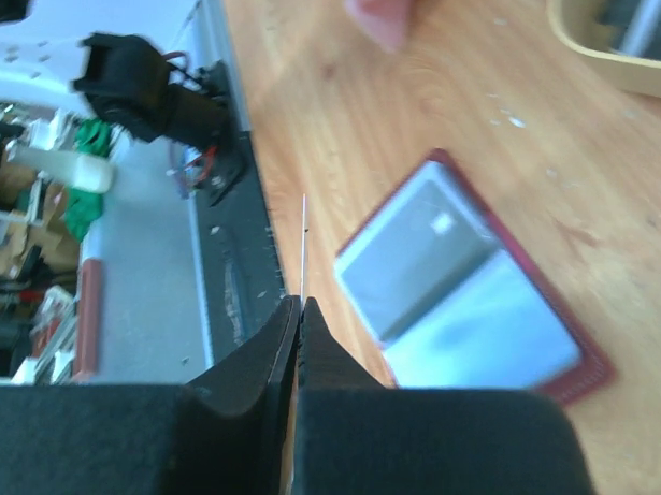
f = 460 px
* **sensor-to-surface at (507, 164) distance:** 9.9 inches.
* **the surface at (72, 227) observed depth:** 38.1 inches.
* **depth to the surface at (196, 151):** 21.3 inches.
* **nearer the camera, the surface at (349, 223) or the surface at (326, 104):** The surface at (349, 223).
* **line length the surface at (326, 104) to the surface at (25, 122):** 50.8 inches.
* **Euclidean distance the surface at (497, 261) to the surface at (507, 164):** 2.2 inches.
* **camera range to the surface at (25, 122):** 51.4 inches.
